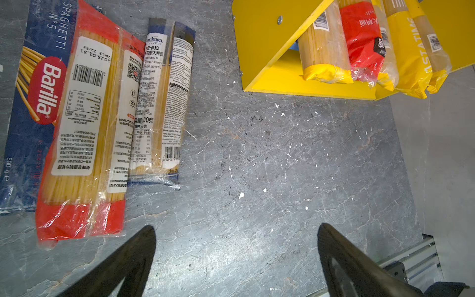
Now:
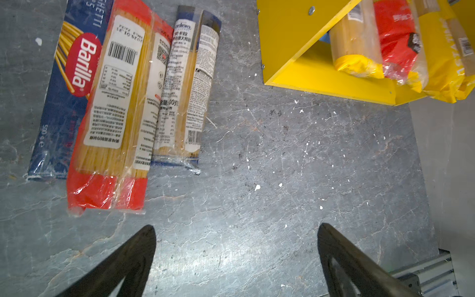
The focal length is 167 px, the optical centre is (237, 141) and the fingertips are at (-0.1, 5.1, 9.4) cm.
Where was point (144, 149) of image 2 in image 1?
[118, 171]
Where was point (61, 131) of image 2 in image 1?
[27, 162]
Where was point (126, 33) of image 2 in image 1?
[92, 54]
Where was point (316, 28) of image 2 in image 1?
[285, 38]
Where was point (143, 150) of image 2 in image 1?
[117, 172]
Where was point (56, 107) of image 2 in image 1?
[20, 138]
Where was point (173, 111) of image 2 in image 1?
[148, 129]
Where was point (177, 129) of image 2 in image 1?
[153, 147]
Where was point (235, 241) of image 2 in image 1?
[221, 251]
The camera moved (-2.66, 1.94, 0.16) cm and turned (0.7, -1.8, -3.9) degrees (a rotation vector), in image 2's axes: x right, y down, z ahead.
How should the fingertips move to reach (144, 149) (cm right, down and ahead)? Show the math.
In image 1: (118, 171)
Lens distortion: small
Corrected for the turn = (118, 171) rotated by (-0.7, 1.8, 3.9) degrees = (124, 165)
Parallax in x = 124 - 144 = -20 px
Pixels from centre = 124 - 237 = -113 px
Depth = (focal length * move right - pixels from centre * move ahead) / parallax = (167 * (-2.66) - (-113) * 0.16) / (-20) = (-444.22 - (-18.08)) / (-20) = -426.14 / (-20) = 21.3 cm
Right of the camera = (x - centre x) * depth / focal length = (144 - 237) * 21.3 / 167 = -11.9 cm
Down from the camera = (y - centre y) * depth / focal length = (149 - 141) * 21.3 / 167 = 1.0 cm
From the fingertips = (right, down, depth) - fingertips = (-11.9, 1.0, 21.3) - (-0.1, 5.1, 9.4) = (-11.8, -4.1, 11.9) cm
Between the fingers? no
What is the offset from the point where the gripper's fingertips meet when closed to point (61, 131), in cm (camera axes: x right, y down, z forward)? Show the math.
In image 1: (27, 162)
Lens distortion: small
Corrected for the turn = (27, 162) rotated by (-0.7, 1.8, 3.9) degrees = (39, 150)
Parallax in x = 39 - 61 = -22 px
Pixels from centre = 39 - 237 = -198 px
Depth = (focal length * move right - pixels from centre * move ahead) / parallax = (167 * (-2.66) - (-198) * 0.16) / (-22) = (-444.22 - (-31.68)) / (-22) = -412.54 / (-22) = 18.8 cm
Right of the camera: about -19.9 cm
Down from the camera: about -1.0 cm
From the fingertips = (right, down, depth) - fingertips = (-19.9, -1.0, 18.8) - (-0.1, 5.1, 9.4) = (-19.8, -6.1, 9.4) cm
Between the fingers? no
